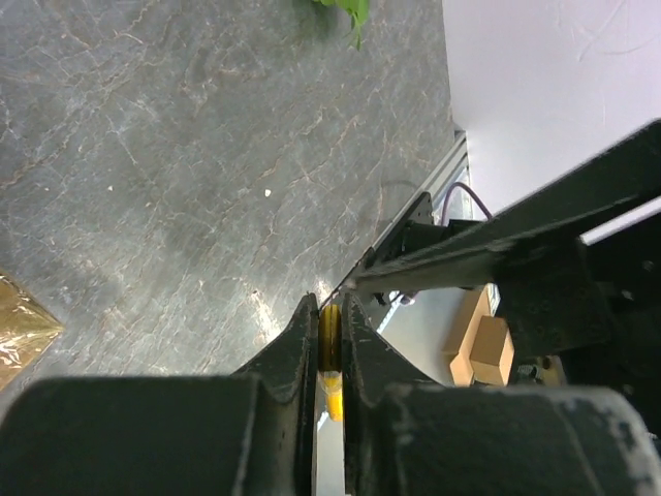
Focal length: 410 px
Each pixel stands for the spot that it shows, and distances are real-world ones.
Point x=121, y=154 lies at a distance from point x=269, y=284 of about 17.1 centimeters.
Going straight from point x=320, y=144 to point x=556, y=237 covers 29.4 centimeters.
Relative to the camera, point x=320, y=144 sits at a depth of 41.0 centimeters.
As the crow flies, point x=135, y=111 to point x=157, y=154 is 2.9 centimeters.
Depth-wise, point x=269, y=284 exceeds point x=121, y=154 by 12.6 centimeters.
Depth-wise, point x=135, y=111 exceeds point x=556, y=237 by 9.9 centimeters.
Point x=44, y=33 has a depth from the camera of 20.8 centimeters.
The camera is separated from point x=157, y=154 by 26.7 centimeters.
